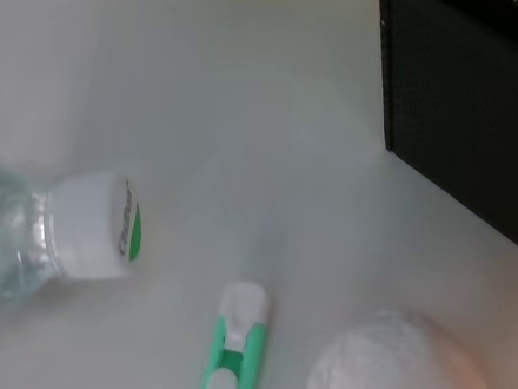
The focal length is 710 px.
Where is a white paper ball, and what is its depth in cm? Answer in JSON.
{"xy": [398, 370], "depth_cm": 22.1}
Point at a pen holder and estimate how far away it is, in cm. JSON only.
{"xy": [505, 113], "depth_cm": 16.7}
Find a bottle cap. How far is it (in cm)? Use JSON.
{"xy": [97, 224], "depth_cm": 24.4}
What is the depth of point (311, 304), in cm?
23.2
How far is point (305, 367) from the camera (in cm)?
22.4
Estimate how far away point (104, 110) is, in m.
0.268
